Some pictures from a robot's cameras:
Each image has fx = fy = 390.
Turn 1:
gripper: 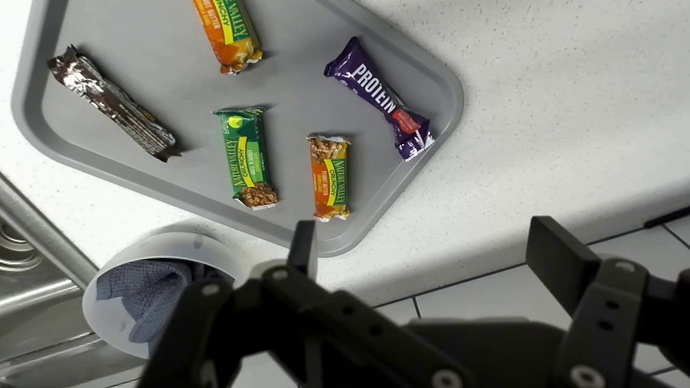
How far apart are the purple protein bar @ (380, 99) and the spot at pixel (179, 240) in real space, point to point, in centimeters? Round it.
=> 29 centimeters
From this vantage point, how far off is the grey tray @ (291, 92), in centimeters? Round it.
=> 43 centimeters
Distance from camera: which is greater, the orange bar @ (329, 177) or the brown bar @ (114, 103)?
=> the orange bar
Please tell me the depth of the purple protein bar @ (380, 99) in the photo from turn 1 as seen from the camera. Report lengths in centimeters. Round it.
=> 41 centimeters
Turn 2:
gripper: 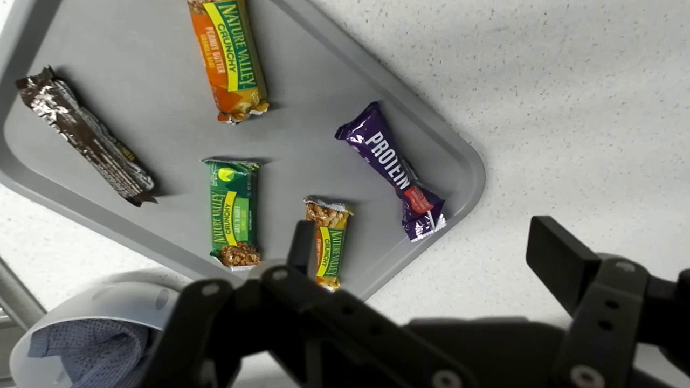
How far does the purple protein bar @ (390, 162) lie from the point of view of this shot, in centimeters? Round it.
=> 36 centimeters
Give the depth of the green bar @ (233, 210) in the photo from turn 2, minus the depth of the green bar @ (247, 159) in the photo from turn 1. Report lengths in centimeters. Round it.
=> -6 centimeters
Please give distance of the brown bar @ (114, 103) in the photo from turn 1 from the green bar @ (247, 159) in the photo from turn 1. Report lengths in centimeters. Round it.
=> 14 centimeters
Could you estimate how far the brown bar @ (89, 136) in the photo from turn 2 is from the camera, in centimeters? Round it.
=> 33 centimeters
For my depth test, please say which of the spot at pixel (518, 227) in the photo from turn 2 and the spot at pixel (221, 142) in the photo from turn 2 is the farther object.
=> the spot at pixel (518, 227) in the photo from turn 2
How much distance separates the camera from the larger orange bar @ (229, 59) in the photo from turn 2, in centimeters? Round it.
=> 31 centimeters
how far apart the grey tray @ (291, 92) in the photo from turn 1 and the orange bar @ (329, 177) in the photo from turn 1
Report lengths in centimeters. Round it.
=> 11 centimeters
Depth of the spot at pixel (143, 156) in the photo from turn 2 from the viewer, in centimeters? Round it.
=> 37 centimeters
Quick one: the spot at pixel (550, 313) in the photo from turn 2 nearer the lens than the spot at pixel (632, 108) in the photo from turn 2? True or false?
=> false
